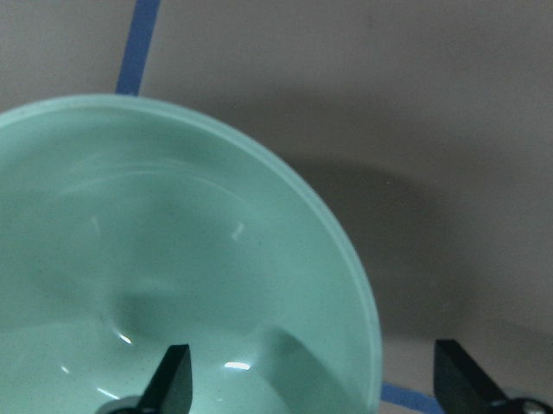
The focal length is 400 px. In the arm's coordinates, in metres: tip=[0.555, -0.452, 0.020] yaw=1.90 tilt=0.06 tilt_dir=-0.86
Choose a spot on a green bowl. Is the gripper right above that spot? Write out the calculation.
Green bowl: at (156, 230)
Spot straight below the gripper: (309, 343)
Offset right in the picture ≈ -0.063 m
Offset up in the picture ≈ 0.048 m
Picture right, in the arm's axes = (cos(yaw), sin(yaw)) = (cos(1.90), sin(1.90)) = (-0.323, 0.946)
Picture up, in the arm's axes = (-sin(yaw), cos(yaw)) = (-0.946, -0.323)
Move = offset right · picture right + offset up · picture up = -0.063 · (-0.323, 0.946) + 0.048 · (-0.946, -0.323) = (-0.025, -0.075) m
Target = tip + move = (0.555, -0.452) + (-0.025, -0.075) = (0.530, -0.527) m
Distance to move = √((-0.025)² + (-0.075)²) = 0.079 m
Lined up (within 0.02 m)? 0.079 ≥ 0.02, so no
